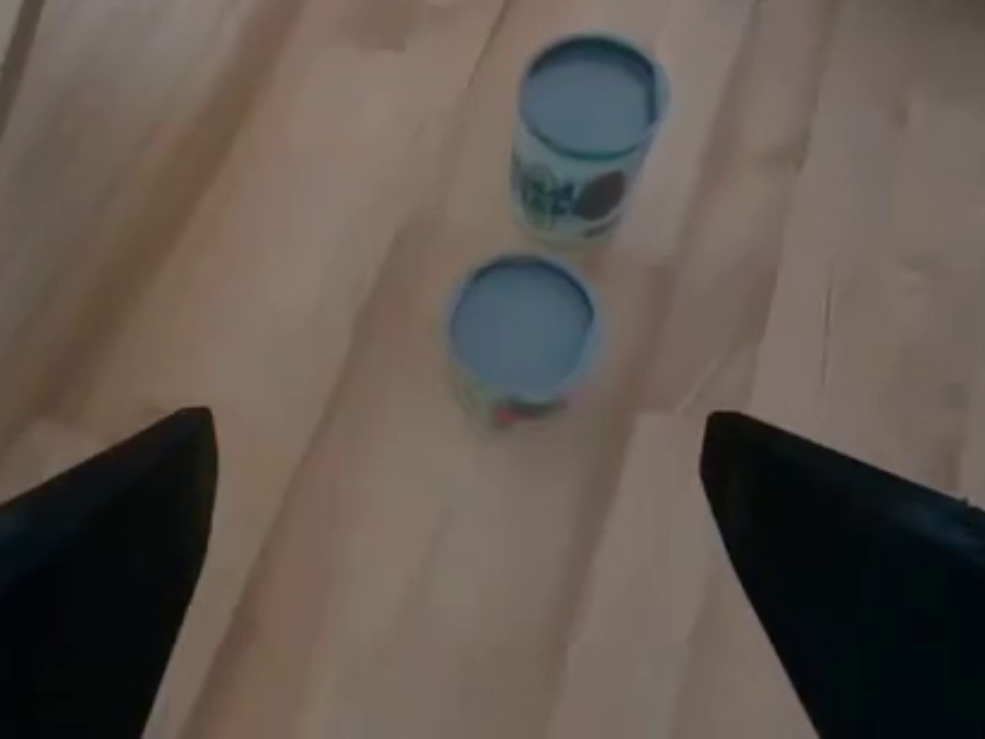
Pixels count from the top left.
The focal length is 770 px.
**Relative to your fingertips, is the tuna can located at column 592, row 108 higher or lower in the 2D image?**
The tuna can located at column 592, row 108 is higher in the 2D image.

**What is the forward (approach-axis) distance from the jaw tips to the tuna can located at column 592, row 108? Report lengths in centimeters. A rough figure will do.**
25 centimeters along the approach axis.

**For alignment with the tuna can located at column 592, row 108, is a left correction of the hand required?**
no

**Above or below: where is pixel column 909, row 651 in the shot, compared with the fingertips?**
Pixel column 909, row 651 appears below the fingertips in the shot.

